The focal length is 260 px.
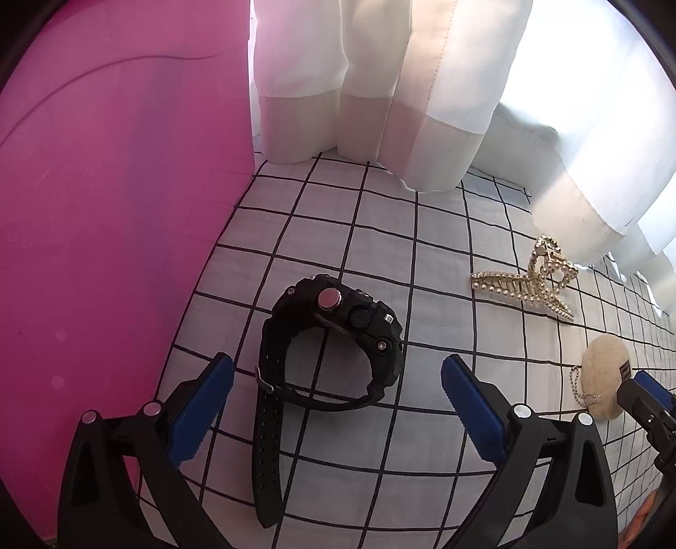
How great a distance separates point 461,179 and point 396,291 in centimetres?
13.7

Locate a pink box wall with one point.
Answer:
[106, 211]

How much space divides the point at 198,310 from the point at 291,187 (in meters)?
0.123

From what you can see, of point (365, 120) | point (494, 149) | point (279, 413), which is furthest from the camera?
point (494, 149)

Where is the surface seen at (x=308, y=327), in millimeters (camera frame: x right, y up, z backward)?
(-16, -25, -143)

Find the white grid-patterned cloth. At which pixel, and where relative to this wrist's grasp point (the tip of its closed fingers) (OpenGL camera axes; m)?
(423, 254), offset (0.062, 0.055, -0.049)

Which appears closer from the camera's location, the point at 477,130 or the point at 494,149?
the point at 477,130

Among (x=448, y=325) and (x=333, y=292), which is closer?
(x=333, y=292)

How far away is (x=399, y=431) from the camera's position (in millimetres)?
124

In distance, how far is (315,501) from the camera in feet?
0.337

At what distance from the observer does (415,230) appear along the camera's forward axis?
18.9cm

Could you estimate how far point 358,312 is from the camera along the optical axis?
101mm

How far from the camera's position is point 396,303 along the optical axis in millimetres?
161

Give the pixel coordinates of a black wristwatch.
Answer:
[334,338]

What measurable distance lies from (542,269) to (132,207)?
0.758 feet

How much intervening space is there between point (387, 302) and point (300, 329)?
5.6 centimetres

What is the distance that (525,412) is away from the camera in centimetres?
5.9

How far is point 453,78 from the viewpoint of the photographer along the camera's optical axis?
0.117 meters

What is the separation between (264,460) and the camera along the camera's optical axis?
4.11 inches

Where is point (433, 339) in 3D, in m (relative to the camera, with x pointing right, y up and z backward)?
(0.060, -0.036, -0.150)
